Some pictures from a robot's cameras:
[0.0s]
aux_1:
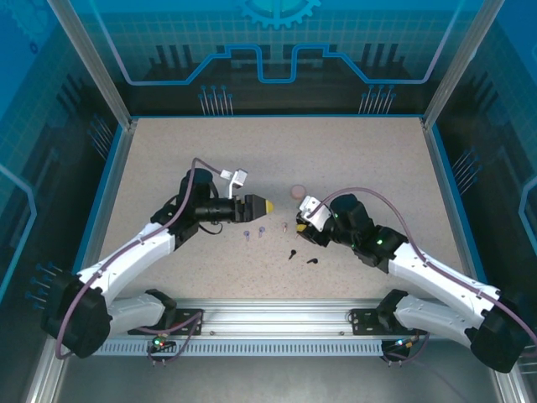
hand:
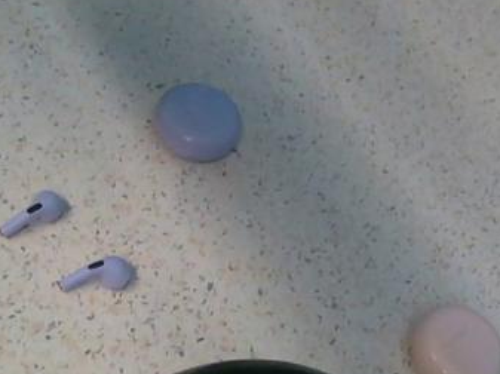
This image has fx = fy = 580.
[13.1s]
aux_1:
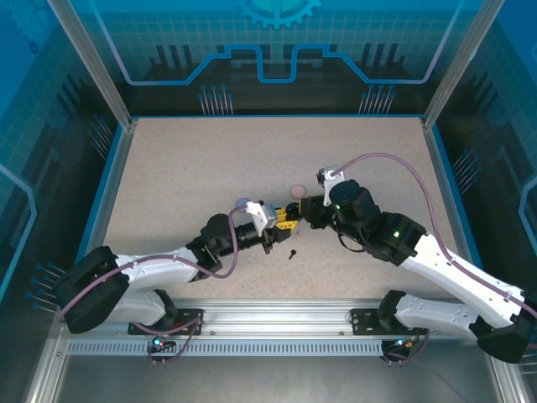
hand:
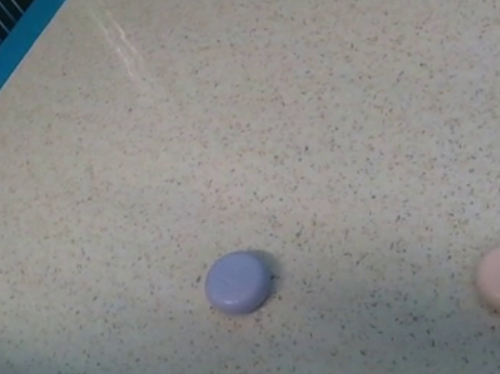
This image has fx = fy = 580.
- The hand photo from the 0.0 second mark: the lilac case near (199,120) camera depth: 32.2 cm.
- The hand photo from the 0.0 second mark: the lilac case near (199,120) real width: 4.8 cm.
